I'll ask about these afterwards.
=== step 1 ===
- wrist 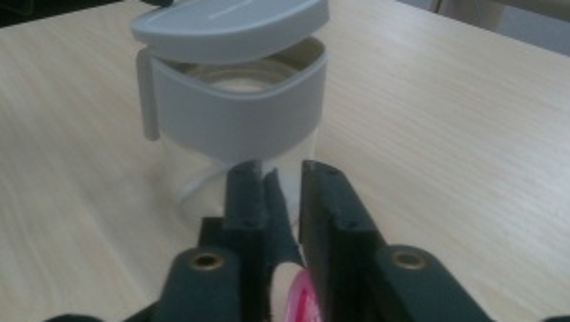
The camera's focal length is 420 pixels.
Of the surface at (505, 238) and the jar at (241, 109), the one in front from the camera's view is the jar at (241, 109).
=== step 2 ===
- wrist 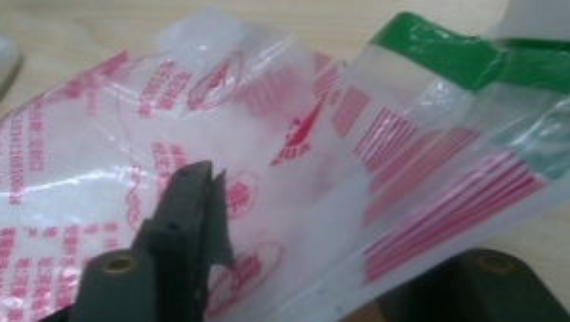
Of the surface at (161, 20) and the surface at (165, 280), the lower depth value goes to the surface at (165, 280).
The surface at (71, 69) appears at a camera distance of 21.5cm.
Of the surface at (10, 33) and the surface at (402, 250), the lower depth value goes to the surface at (402, 250).
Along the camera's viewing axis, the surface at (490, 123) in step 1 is 35.3cm out.
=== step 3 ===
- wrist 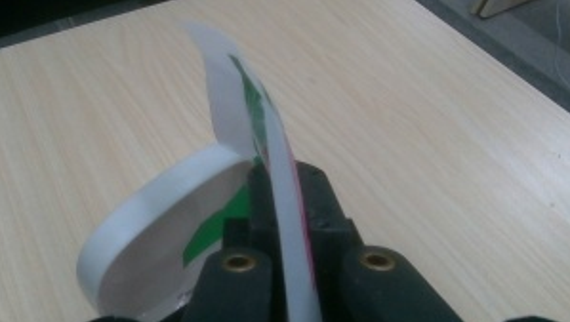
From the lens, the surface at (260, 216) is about 8.5cm away.
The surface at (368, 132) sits 38.6cm from the camera.
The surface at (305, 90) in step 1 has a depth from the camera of 18.5cm.
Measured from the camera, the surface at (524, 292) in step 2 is 6.5cm away.
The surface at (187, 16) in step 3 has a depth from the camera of 45.0cm.
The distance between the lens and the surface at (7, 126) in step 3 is 33.2cm.
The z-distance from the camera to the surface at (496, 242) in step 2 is 9.9cm.
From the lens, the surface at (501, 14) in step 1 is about 196.8cm away.
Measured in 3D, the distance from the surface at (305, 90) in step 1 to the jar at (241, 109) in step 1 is 3.2cm.
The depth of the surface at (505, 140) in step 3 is 40.4cm.
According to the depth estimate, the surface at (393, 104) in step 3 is 41.2cm from the camera.
